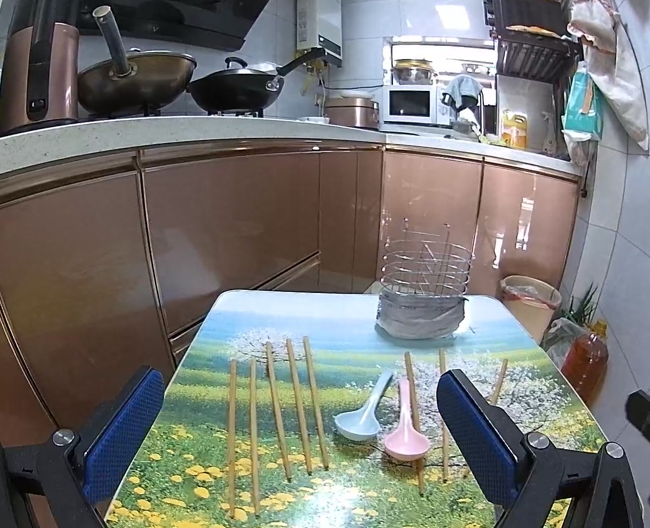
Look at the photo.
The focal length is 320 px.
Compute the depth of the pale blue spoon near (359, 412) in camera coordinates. 340 millimetres
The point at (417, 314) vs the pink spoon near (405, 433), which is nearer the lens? the pink spoon near (405, 433)
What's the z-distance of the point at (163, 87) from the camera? 583 millimetres
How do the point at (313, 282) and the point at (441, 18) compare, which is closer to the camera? the point at (313, 282)
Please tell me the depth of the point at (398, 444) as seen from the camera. 290 millimetres
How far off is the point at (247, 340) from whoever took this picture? 484 millimetres
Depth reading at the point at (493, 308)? 600 millimetres
